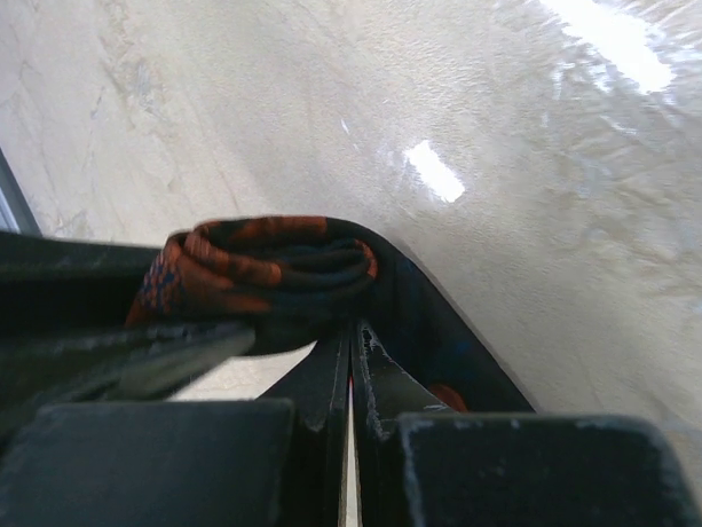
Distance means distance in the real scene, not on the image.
Distance from the spot at pixel [385, 292] to the spot at pixel [542, 83]? A rough figure will do.
Answer:
75 millimetres
Say the depth of the spot at pixel [542, 83]. A rough figure will do.
Answer:
122 millimetres
How far off is the spot at pixel [450, 65] from whoever took this picture? A rough figure will do.
Answer:
137 millimetres
Give me the depth of the spot at pixel [385, 292]. A rough figure will do.
Answer:
144 millimetres
i need the depth for the spot at pixel [257, 474]
A rough figure will do.
Answer:
31 millimetres
How far into the scene is the spot at pixel [521, 319], counting from the camera? A rough figure will do.
Answer:
134 millimetres
